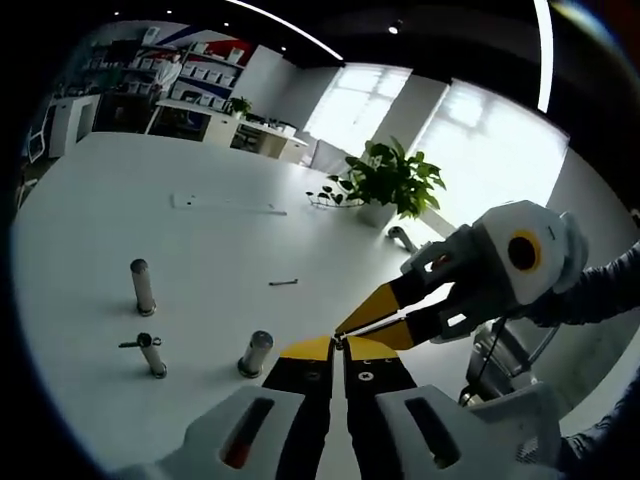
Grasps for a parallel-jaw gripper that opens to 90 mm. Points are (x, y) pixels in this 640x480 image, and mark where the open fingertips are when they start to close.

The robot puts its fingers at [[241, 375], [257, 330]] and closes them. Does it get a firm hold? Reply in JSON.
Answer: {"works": true}

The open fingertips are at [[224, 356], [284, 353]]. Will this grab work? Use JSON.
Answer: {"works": false, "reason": "blocked"}

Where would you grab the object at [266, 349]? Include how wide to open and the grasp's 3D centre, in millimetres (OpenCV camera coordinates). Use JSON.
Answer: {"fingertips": [[240, 377], [261, 328]], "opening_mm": 62, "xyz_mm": [-76, 100, 168]}

